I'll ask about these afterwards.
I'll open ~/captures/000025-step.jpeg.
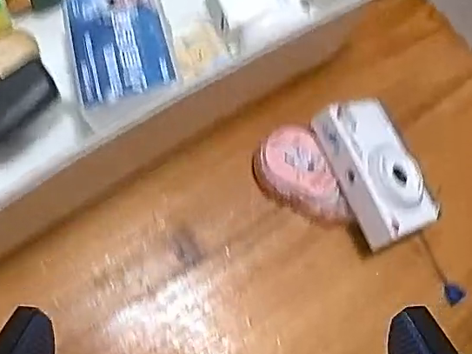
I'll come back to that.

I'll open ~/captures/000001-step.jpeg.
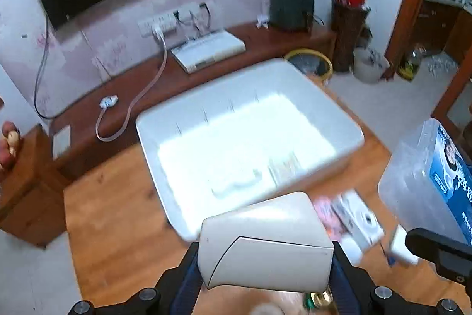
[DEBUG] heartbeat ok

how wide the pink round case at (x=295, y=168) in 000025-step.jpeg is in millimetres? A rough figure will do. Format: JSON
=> {"answer_mm": 39}
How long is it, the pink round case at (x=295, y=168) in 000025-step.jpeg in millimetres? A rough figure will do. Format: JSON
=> {"answer_mm": 56}
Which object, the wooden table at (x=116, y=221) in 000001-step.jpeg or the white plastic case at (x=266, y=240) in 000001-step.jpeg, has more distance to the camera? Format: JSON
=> {"answer": "wooden table"}
